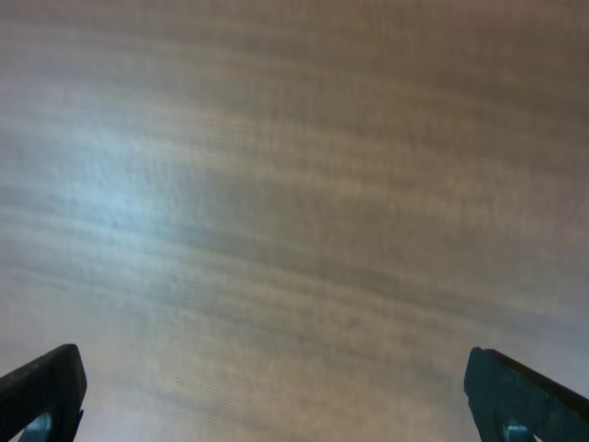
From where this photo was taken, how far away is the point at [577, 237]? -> 9.0 in
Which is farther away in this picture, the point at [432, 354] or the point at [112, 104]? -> the point at [112, 104]
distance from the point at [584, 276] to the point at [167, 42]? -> 11.7 in
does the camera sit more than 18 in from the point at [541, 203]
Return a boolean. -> false
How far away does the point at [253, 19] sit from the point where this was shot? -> 10.4 in
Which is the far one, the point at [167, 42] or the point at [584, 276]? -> the point at [167, 42]
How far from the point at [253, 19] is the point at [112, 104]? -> 4.5 in
